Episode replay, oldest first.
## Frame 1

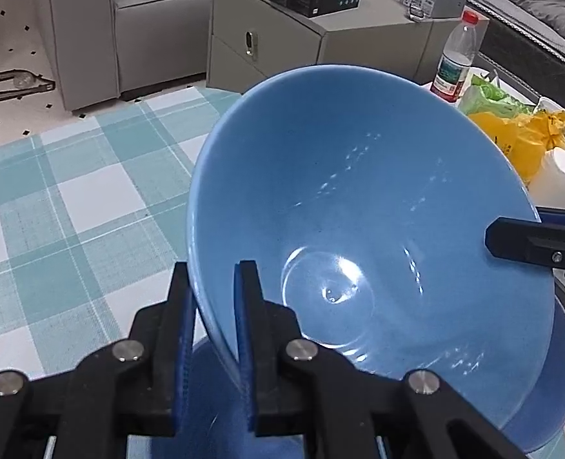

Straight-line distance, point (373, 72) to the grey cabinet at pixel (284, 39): 64cm.
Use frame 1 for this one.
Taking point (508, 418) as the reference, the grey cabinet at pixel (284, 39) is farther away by 61cm.
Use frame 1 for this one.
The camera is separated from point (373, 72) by 17cm.
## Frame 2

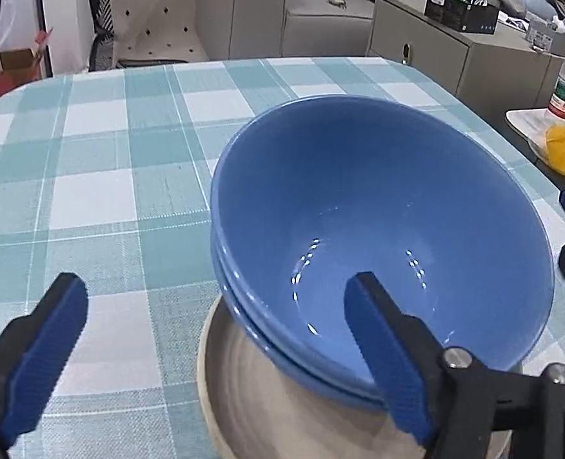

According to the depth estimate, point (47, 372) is 8cm from the camera.
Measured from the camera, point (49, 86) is 46cm away.
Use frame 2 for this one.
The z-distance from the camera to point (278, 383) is 22cm.
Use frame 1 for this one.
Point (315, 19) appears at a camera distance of 66cm.
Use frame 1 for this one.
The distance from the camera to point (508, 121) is 61cm.
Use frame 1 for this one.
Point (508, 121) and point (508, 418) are 64cm apart.
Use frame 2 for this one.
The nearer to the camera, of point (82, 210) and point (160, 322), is point (160, 322).
